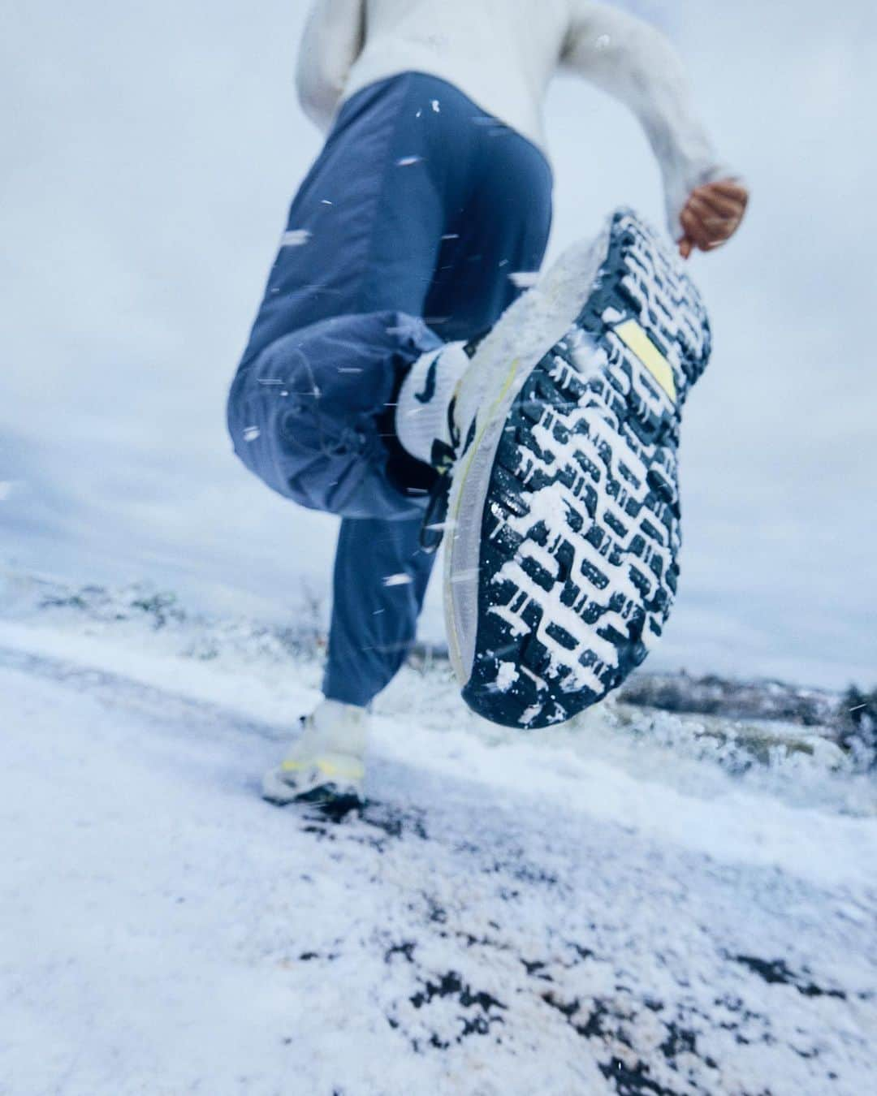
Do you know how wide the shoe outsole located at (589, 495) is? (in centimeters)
roughly 10.6 cm
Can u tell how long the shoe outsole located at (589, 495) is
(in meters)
roughly 0.280 m
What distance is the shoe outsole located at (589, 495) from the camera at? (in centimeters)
roughly 42.0 cm
